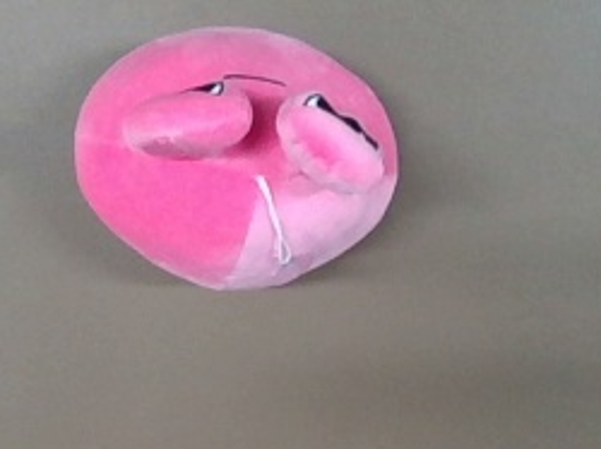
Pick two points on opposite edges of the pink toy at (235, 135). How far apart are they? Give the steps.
Real span: about 14.5 cm
Endpoints: (235, 30), (235, 286)
Span in the image = 286 - 30 = 256 px
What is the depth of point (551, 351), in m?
0.636
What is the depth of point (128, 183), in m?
0.510
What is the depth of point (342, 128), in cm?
44.1
